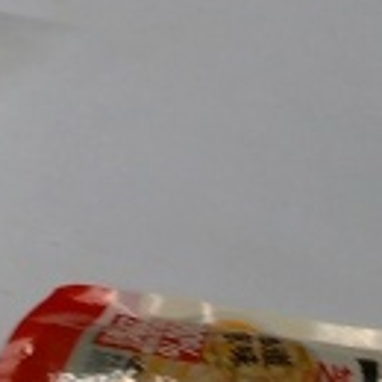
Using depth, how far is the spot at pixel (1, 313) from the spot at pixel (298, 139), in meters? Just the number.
0.140
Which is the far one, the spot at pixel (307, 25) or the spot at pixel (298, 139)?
spot at pixel (307, 25)
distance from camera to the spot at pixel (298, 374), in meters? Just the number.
0.165
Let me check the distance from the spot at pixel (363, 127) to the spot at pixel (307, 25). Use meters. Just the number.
0.094
